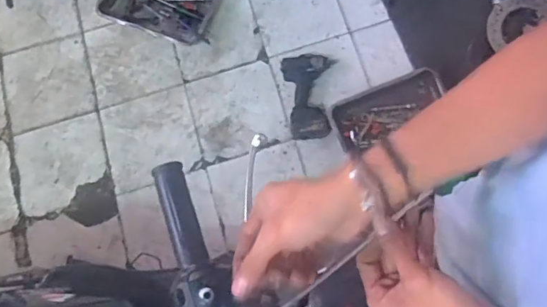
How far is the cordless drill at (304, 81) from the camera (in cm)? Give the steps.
Endpoints: (306, 53), (306, 139)
Physical size ≈ 28.2 cm
Size in pixels = 139 - 53 = 86 px
Focal length ≈ 470 px
Depth = focal length × physical size / size in pixels = 470 × 28.2 / 86 = 154.1 cm
